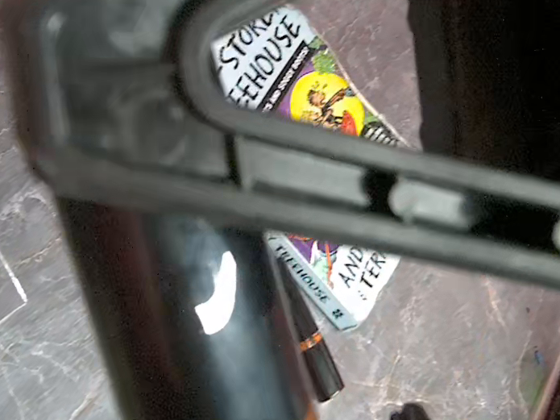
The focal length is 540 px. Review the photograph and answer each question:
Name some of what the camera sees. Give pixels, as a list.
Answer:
- glossy black lipstick tube (201, 356)

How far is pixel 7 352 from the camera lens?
261 millimetres

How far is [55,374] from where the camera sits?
0.27 metres

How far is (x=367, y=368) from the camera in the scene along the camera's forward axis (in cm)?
37.1

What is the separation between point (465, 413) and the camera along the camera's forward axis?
0.41 metres

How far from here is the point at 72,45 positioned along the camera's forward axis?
0.04m

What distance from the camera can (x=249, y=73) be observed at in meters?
0.36

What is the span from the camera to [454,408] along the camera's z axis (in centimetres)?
40.3

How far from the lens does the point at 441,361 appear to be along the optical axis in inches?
16.17
